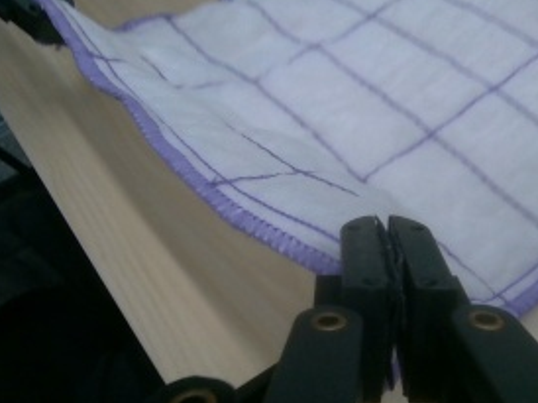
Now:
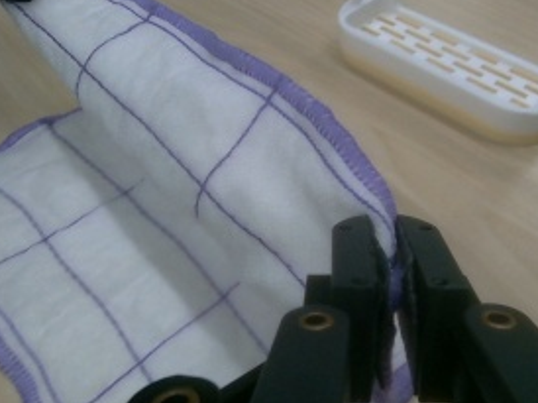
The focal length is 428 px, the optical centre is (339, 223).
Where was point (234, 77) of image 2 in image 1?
out of view
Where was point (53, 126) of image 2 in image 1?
[173, 19]
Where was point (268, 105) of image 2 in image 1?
out of view
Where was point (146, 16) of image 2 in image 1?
out of view
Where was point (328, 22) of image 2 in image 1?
out of view
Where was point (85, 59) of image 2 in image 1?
out of view
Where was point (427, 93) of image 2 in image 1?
out of view
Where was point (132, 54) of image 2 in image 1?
out of view
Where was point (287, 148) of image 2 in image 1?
out of view
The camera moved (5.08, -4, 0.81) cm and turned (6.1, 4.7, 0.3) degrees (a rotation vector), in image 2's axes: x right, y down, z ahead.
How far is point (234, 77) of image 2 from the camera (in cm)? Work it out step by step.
Match in image 1: out of view, so can't triangulate
Estimated depth ≈ 16.5 cm
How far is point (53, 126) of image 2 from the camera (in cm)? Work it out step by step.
Match in image 1: (173, 19)
Lens distortion: small
Corrected for the turn = (173, 19) rotated by (-6.1, -4.7, -0.3) degrees = (139, 67)
Shift in x = 139 - 53 = 86 px
Pixels from centre = 139 - 339 = -200 px
Depth = (focal length × move right - pixels from centre × move ahead) / shift = (428 × 5.08 - (-200) × 0.81) / 86 = (2174.24 - (-162)) / 86 = 2336.24 / 86 = 27.2 cm
